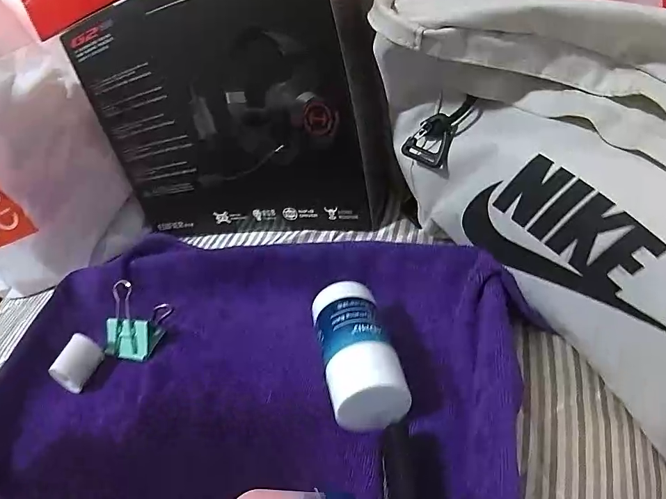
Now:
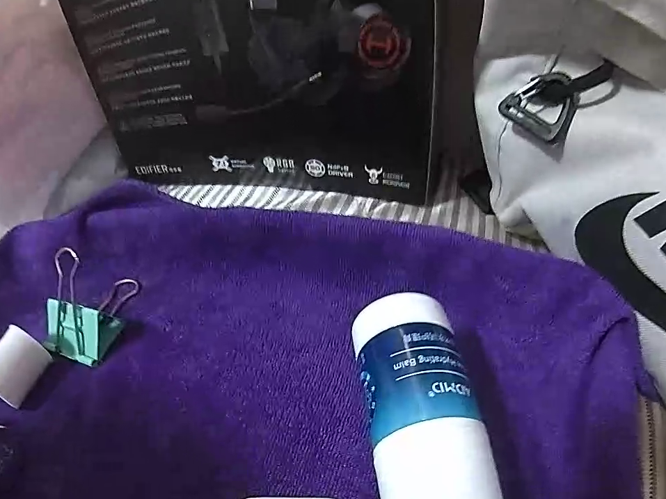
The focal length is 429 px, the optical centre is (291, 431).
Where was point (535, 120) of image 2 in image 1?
[425, 153]
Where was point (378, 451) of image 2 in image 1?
[327, 375]
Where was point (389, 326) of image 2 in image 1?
[329, 302]
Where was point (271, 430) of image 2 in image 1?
[266, 381]
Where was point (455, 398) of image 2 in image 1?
[370, 335]
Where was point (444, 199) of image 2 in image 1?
[387, 223]
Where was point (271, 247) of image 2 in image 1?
[259, 270]
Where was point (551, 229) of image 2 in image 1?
[451, 227]
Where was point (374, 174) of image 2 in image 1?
[332, 213]
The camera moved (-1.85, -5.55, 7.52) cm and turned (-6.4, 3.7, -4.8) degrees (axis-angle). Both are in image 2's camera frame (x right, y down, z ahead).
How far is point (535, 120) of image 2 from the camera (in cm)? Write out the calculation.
Same point in image 1: (425, 153)
Lens distortion: too large to triangulate
Depth ≈ 12.3 cm
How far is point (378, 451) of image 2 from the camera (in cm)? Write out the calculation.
Same point in image 1: (327, 375)
Lens distortion: small
Corrected for the turn = (327, 375) rotated by (6.4, -3.7, 4.8) degrees = (306, 328)
Disparity in y = 328 − 451 = -123 px
Pixels from centre = 328 − 431 = -103 px
Depth = (focal length × move down − pixels from centre × move ahead) ÷ disparity = (429 × (-5.55) − (-103) × 7.52) ÷ (-123) = (-2380.95 − (-774.56)) ÷ (-123) = -1606.39 ÷ (-123) = 13.1 cm
